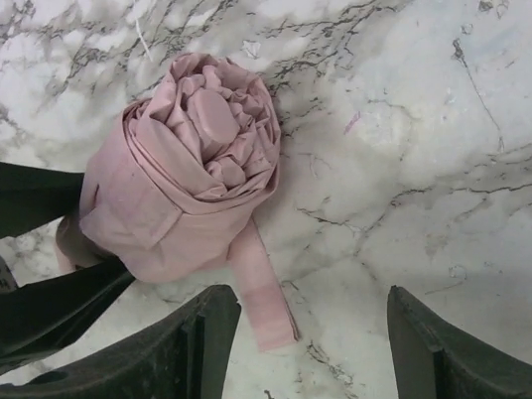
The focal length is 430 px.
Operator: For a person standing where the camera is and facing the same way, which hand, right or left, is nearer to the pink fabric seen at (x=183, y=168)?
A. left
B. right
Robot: A. left
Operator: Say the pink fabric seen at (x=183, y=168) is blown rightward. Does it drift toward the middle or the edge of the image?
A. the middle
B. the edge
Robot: A. the middle
